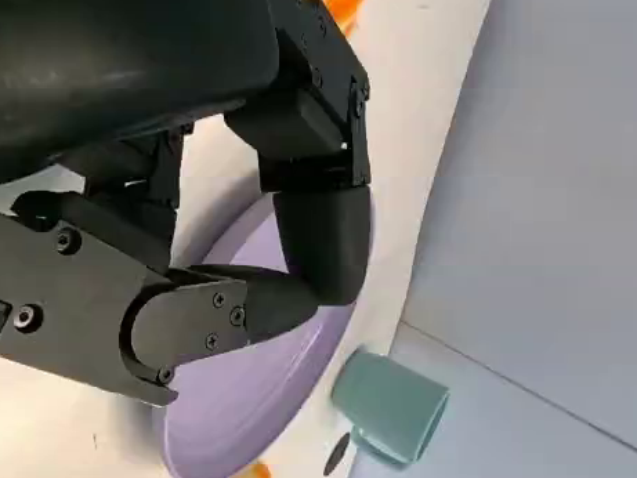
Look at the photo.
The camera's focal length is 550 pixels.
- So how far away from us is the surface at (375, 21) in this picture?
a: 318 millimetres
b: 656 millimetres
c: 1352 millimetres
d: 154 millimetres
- a
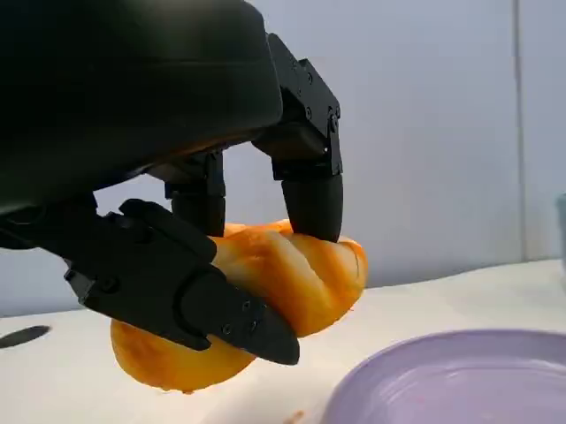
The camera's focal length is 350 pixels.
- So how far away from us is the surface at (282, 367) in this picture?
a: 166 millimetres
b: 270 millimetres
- b
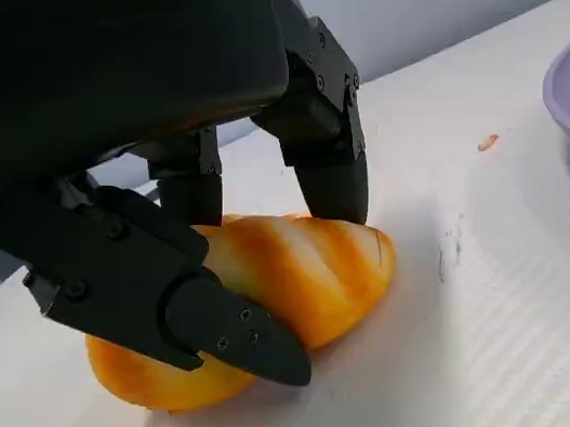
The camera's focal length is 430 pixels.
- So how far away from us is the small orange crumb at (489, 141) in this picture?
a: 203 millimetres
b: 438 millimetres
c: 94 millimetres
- a
